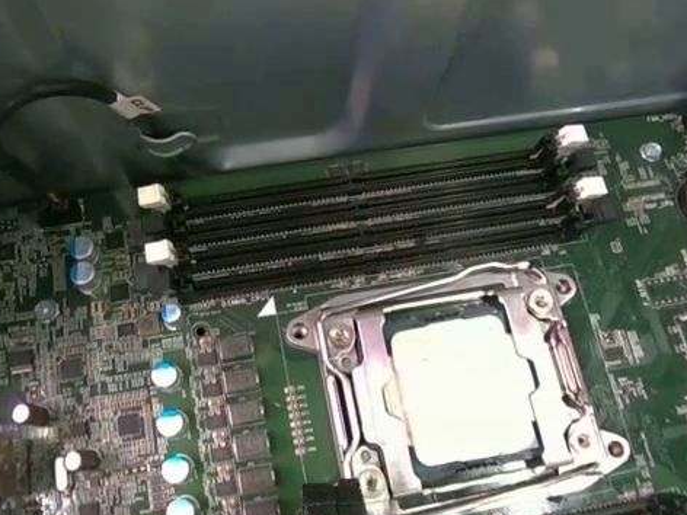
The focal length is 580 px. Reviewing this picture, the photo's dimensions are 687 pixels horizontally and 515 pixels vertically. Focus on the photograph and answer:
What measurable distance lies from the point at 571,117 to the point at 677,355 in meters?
0.095

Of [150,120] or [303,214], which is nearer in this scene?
[150,120]

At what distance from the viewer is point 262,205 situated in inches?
8.01

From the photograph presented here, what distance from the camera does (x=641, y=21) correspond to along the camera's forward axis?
0.597 ft

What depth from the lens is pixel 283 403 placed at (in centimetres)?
18.3

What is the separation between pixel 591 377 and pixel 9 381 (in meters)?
0.192

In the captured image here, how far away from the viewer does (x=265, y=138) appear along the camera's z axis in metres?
0.203

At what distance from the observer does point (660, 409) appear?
19.8cm

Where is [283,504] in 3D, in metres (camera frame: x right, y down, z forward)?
(-0.019, 0.076, 0.173)

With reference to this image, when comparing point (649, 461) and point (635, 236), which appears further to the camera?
point (635, 236)

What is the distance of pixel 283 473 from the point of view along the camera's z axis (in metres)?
0.176

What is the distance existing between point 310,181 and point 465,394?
9.0cm

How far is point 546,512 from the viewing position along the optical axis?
18.0cm

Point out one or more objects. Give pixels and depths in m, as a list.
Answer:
- cpu cover (572, 397): 0.190 m
- motherboard (115, 408): 0.177 m

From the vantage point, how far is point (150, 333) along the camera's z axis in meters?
0.184

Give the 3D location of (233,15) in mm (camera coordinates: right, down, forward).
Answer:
(-28, -61, 145)

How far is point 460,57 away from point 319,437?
0.410 ft

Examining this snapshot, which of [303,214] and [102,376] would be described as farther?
[303,214]
